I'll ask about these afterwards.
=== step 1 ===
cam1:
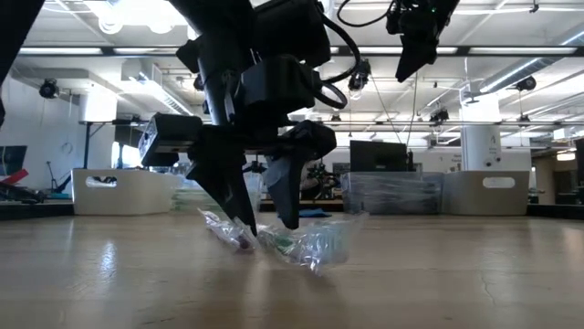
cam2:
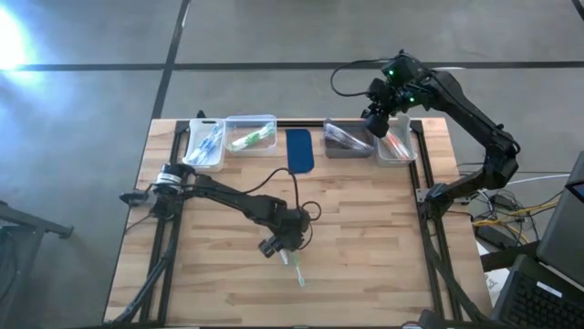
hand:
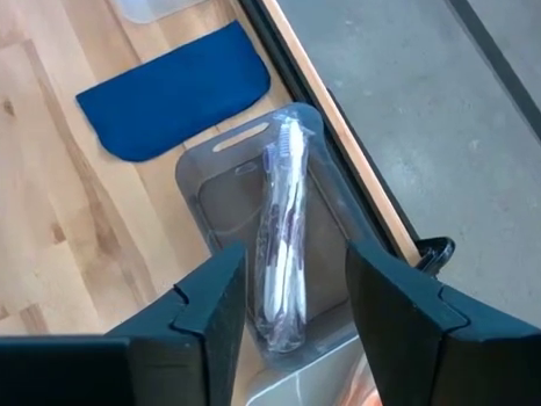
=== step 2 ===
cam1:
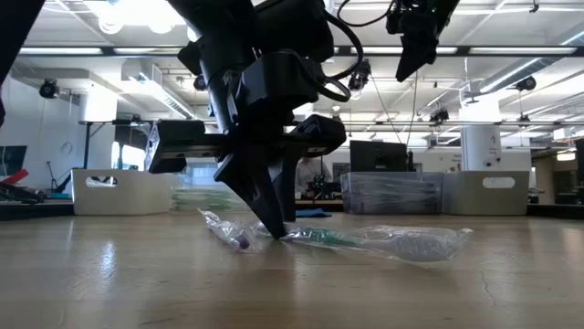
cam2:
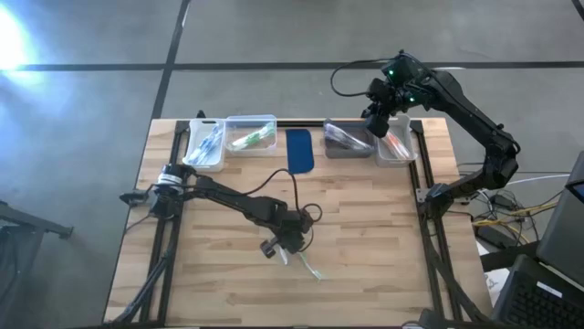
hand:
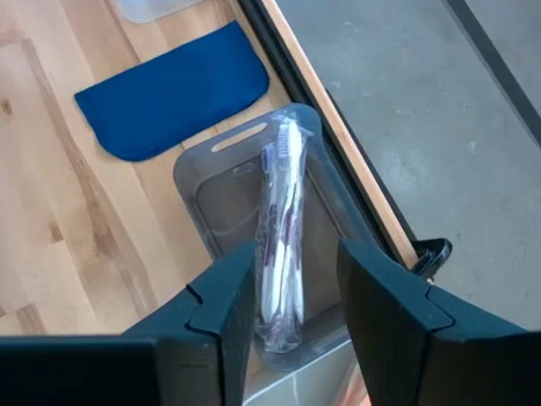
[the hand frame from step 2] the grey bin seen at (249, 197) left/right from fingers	left by 31mm
